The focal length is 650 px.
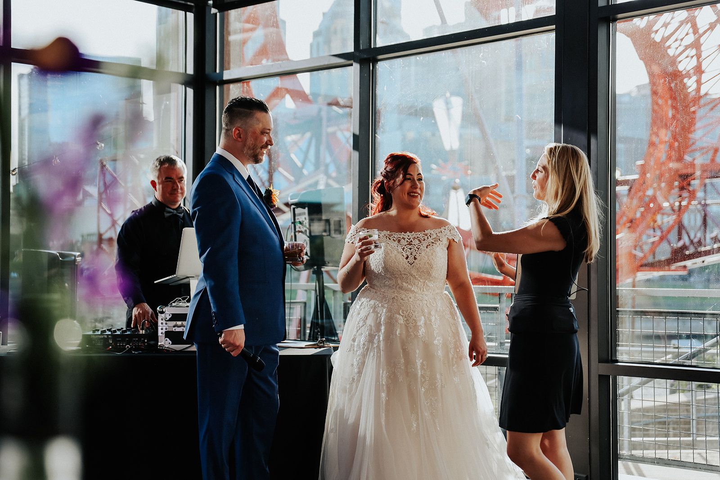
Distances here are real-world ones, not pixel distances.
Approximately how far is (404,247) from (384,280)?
0.56 ft

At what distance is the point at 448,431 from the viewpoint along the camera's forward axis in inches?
108

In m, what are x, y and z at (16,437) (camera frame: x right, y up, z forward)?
(-1.50, -0.87, 2.85)

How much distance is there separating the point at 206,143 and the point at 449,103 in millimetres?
1947

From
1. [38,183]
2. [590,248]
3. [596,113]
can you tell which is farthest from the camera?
[38,183]

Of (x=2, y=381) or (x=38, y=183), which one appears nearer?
(x=2, y=381)

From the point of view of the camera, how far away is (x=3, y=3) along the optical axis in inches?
159

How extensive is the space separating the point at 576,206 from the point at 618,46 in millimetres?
1263

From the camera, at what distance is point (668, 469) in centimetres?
337

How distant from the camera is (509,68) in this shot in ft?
12.3

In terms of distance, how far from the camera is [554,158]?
273 cm

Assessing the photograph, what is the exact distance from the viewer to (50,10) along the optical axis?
4.25 meters

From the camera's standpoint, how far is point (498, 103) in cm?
378

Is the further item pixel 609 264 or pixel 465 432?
pixel 609 264

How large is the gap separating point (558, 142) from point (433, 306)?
1.27 m

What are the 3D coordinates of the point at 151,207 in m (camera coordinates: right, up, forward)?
(-1.21, 0.19, 3.78)

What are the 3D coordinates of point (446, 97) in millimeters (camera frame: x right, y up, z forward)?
(523, 865, 3953)

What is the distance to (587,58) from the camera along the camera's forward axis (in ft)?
11.1

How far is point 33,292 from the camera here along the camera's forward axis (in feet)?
12.9

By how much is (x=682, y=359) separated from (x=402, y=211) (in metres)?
1.64

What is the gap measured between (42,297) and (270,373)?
1.75m

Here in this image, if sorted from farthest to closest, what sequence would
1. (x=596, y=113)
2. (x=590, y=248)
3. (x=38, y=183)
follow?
(x=38, y=183) → (x=596, y=113) → (x=590, y=248)

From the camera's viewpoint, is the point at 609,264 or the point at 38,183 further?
the point at 38,183
